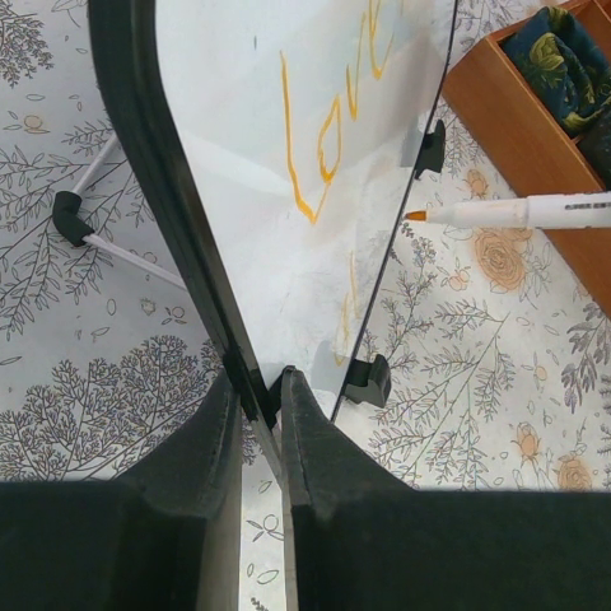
Q1. In the wrist camera image, does the whiteboard at pixel (302,82) need to be moved right or left to be at the marker at pixel (582,210)?
A1. Right.

Q2. Is the whiteboard at pixel (302,82) located up or down from the marker at pixel (582,210), as seen in the picture?
A2. Up.

